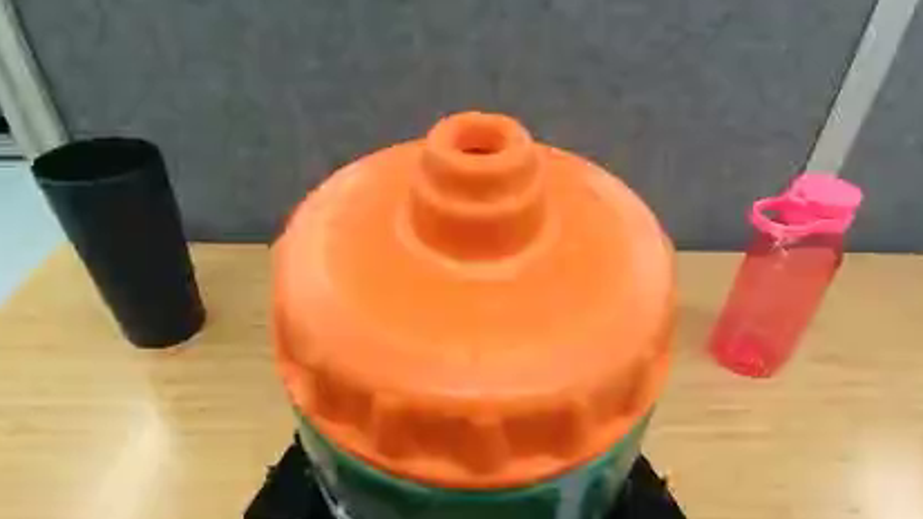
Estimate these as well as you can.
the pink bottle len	6.7 inches
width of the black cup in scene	3.1 inches
